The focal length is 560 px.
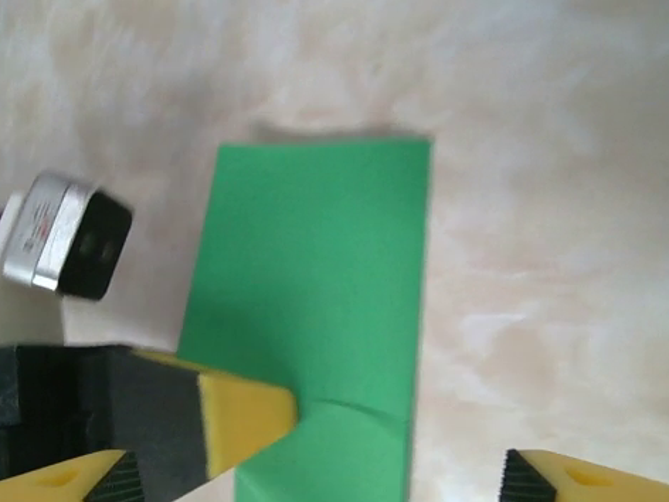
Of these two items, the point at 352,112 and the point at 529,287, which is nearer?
the point at 529,287

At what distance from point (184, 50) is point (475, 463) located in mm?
238

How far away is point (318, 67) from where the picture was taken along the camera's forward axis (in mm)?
226

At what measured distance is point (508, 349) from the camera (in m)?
0.171

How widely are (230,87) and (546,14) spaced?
0.486ft

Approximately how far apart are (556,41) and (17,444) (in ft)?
0.657

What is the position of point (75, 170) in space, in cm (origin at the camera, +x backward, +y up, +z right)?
(-37.3, 5.4, -17.5)

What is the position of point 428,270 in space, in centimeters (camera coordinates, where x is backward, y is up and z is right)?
(-19.1, -0.7, 3.2)

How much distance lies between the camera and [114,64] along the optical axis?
0.339 meters

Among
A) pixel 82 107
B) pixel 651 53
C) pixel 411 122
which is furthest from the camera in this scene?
pixel 82 107

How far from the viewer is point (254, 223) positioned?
0.794 feet

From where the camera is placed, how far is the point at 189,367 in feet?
0.636

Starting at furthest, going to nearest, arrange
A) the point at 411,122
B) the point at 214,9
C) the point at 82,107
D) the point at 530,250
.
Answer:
the point at 82,107 > the point at 214,9 > the point at 411,122 > the point at 530,250

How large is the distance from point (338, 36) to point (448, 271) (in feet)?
0.338

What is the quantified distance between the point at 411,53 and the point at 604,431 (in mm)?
135

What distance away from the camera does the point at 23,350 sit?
17.0 cm

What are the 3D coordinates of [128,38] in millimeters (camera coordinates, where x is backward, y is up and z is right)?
(-328, 125, -122)

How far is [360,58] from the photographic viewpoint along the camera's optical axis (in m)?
0.211

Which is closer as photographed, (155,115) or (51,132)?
(155,115)

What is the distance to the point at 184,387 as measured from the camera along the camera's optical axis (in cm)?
18.7

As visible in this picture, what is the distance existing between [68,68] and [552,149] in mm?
344

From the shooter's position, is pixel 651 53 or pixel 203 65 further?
pixel 203 65

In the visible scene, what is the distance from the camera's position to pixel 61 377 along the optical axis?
18.4 cm
